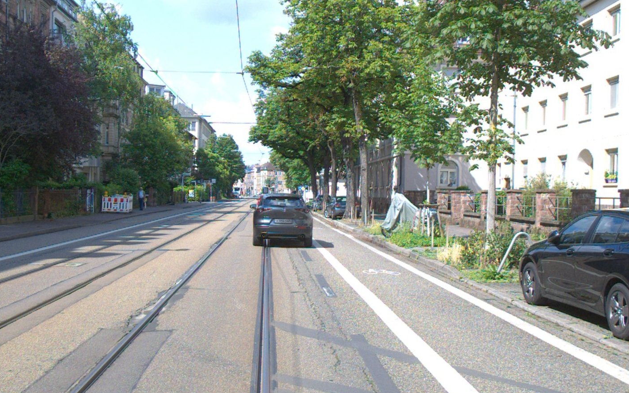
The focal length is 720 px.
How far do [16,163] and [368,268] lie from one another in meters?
20.2

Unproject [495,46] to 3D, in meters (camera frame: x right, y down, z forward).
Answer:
(3.87, -3.06, 15.61)

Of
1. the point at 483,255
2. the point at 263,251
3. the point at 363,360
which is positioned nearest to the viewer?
the point at 363,360

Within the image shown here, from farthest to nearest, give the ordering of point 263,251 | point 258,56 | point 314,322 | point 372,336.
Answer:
point 258,56
point 263,251
point 314,322
point 372,336

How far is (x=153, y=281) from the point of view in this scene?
496 inches

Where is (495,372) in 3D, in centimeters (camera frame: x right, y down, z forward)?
(162, 150, 655)

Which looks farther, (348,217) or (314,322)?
(348,217)

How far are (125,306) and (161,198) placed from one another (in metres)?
66.8

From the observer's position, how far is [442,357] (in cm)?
702

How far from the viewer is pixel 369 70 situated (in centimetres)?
3545

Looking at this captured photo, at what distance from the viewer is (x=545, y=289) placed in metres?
11.2

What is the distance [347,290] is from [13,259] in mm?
8467

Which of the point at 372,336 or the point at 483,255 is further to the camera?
the point at 483,255

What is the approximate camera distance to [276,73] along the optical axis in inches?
1583

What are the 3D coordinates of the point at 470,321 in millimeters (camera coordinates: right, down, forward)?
(1993, 1521, 9336)

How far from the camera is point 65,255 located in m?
17.0

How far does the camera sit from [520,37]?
55.5 ft

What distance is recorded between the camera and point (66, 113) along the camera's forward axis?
1234 inches

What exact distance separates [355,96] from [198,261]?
21.0 meters

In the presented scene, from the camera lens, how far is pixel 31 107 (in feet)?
98.7

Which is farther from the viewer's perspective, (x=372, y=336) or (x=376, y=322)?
(x=376, y=322)

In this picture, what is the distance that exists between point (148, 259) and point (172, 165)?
57.5 meters

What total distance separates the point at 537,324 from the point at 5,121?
25.6m
